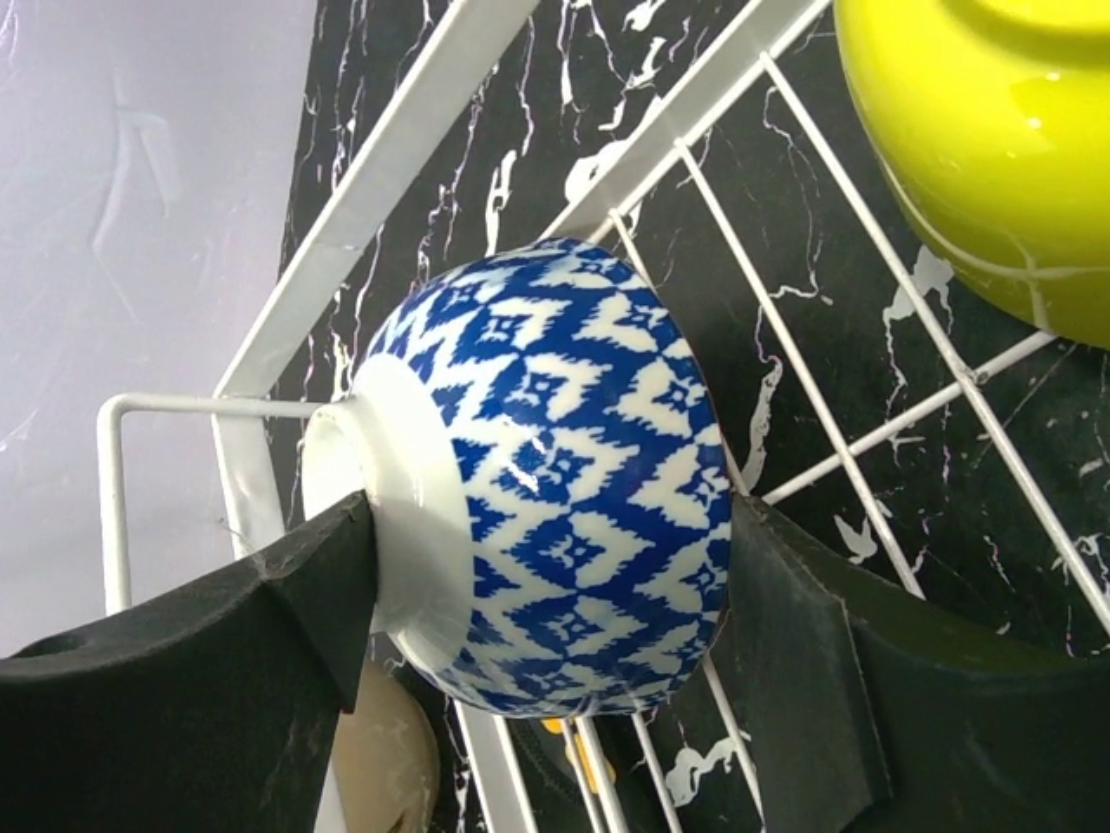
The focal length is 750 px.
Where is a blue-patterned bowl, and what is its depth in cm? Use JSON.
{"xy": [524, 434], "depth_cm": 13.5}
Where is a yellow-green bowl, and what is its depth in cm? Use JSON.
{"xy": [1096, 129], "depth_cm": 8.2}
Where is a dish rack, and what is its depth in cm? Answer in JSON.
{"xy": [361, 209], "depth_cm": 16.6}
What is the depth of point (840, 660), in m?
0.079
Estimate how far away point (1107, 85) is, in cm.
7.9
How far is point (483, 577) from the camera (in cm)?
13.7
